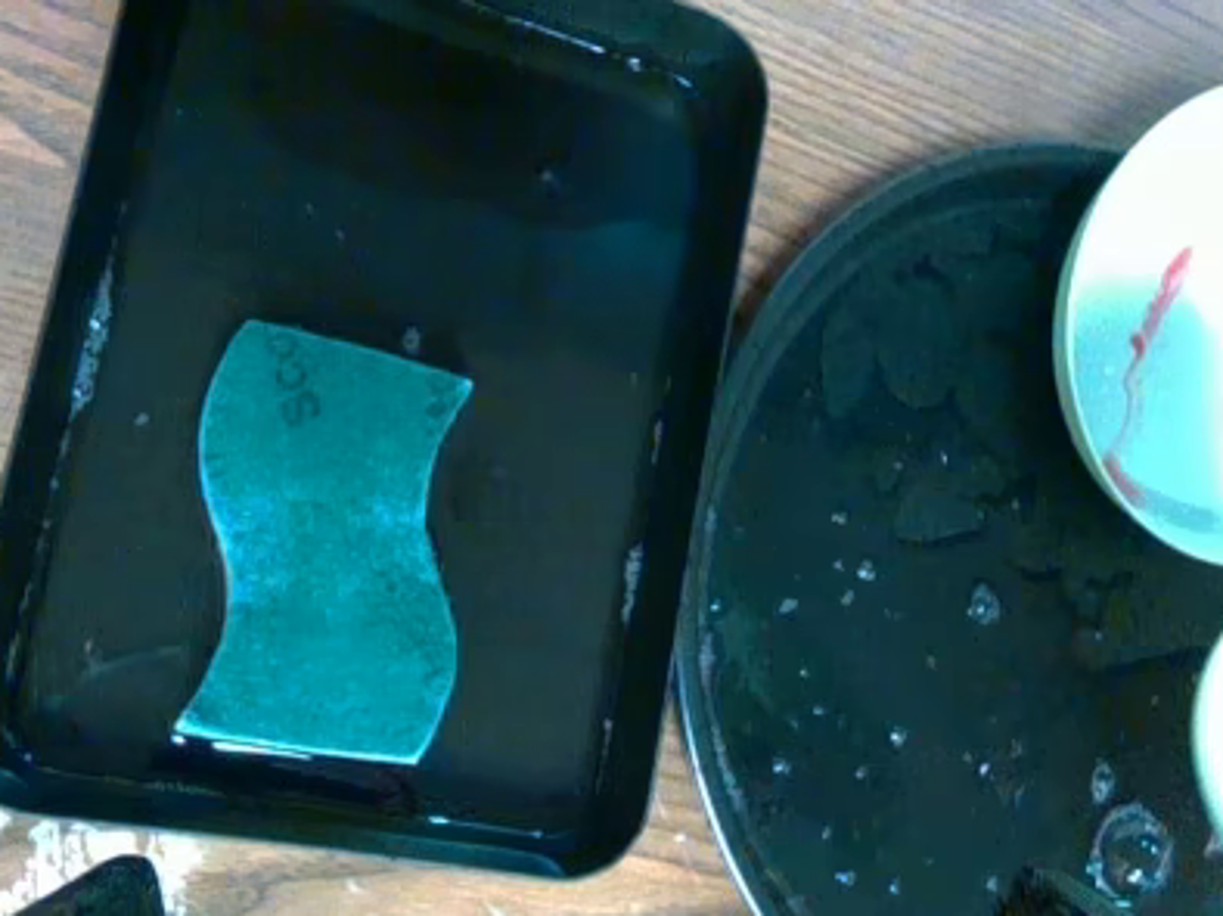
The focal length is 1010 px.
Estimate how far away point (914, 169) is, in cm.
38.7
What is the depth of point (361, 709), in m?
0.297
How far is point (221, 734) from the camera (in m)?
0.288
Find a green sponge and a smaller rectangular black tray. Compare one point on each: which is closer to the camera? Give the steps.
Green sponge: at (330, 681), depth ≈ 29.3 cm
Smaller rectangular black tray: at (426, 175), depth ≈ 32.4 cm
Compare the depths: 29.3 < 32.4
Closer to the camera: green sponge
